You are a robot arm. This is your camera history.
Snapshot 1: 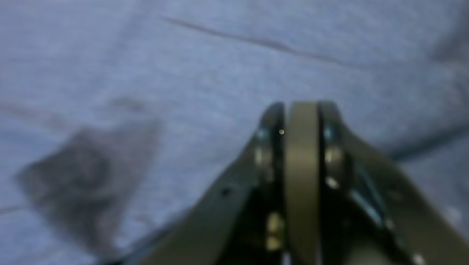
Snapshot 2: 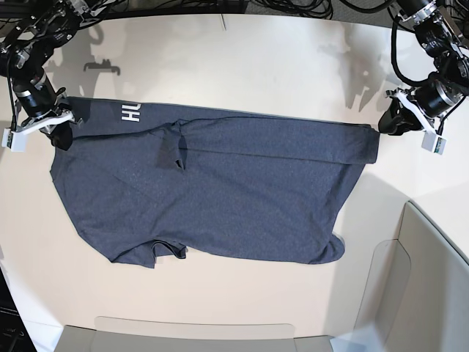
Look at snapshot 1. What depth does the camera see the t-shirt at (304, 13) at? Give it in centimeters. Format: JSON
{"answer_cm": 26.5}
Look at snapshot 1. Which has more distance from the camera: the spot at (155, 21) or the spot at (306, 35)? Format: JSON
{"answer": "spot at (155, 21)"}
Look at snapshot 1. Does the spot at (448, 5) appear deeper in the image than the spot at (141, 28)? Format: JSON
{"answer": false}
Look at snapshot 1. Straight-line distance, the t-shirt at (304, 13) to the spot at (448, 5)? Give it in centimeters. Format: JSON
{"answer_cm": 8.6}
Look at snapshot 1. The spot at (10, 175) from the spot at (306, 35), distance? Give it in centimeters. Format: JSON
{"answer_cm": 24.5}
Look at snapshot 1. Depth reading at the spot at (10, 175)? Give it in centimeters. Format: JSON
{"answer_cm": 36.3}
